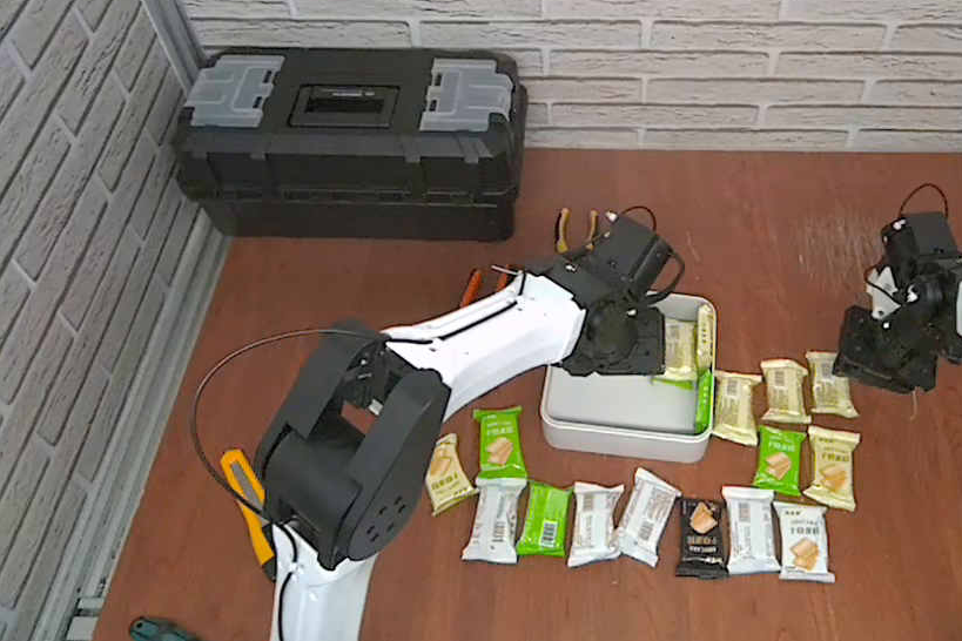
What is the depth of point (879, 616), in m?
0.839
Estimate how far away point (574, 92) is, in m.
1.192
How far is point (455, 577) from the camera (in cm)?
85.8
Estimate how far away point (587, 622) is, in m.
0.830
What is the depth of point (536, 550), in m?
0.867
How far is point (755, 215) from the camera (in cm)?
116.5
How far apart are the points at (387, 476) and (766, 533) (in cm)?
49.9
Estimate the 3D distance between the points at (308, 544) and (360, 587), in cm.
7.4
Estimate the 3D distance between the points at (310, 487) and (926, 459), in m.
0.690
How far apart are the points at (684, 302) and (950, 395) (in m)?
0.327
